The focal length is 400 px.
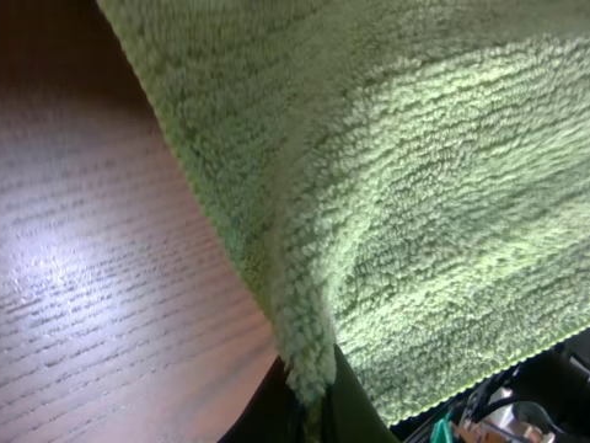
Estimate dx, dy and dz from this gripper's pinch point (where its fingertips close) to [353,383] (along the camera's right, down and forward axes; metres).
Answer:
(0.009, -0.005, -0.024)

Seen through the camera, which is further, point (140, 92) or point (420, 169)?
point (420, 169)

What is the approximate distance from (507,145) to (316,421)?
0.441 feet

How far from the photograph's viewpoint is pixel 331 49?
118 millimetres

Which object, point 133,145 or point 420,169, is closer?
point 133,145

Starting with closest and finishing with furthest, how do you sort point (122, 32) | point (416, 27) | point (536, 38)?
point (122, 32) → point (416, 27) → point (536, 38)

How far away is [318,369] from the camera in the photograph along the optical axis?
0.076 metres

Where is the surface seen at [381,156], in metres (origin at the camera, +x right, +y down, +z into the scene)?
(0.027, -0.020, 0.125)

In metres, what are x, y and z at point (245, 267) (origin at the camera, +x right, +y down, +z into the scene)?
(-0.013, 0.013, 0.109)

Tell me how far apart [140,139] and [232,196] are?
31 millimetres

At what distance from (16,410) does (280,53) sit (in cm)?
13.9

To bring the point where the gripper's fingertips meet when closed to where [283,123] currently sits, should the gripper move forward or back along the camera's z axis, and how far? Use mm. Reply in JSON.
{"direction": "forward", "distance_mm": 19}

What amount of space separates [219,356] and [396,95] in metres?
0.129

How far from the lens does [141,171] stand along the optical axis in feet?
0.387

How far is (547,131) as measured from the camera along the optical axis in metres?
0.164

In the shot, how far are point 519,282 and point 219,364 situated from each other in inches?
5.45

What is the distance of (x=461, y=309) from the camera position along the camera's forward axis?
0.522 ft

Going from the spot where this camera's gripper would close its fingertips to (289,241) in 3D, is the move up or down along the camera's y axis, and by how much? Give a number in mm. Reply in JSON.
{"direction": "up", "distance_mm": 29}

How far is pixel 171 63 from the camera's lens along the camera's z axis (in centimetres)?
10.2

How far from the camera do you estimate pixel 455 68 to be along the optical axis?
13.3cm

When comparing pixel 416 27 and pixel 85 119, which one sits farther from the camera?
pixel 416 27

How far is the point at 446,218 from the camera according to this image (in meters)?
0.147

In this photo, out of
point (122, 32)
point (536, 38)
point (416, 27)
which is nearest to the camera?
point (122, 32)

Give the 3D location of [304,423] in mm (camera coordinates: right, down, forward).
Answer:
(2, 35, 69)

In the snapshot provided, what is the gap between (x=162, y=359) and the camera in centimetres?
15.7

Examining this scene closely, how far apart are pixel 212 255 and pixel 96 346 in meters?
0.049

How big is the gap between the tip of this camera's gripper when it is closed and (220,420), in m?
0.128
